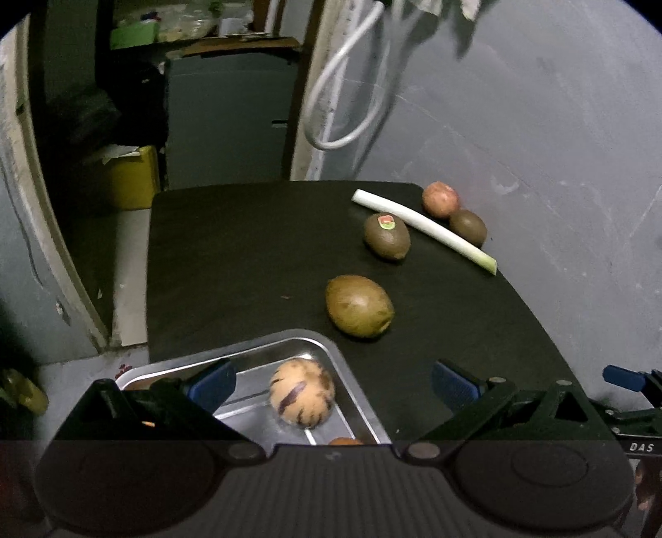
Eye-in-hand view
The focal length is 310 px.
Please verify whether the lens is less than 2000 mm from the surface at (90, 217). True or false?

true

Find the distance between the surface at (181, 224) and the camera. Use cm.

~35.5 cm

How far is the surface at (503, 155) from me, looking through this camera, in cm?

~39.6 cm

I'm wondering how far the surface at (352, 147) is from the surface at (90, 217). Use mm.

~1479 mm

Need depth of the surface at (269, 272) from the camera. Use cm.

~33.5 cm

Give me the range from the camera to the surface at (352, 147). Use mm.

~746 mm

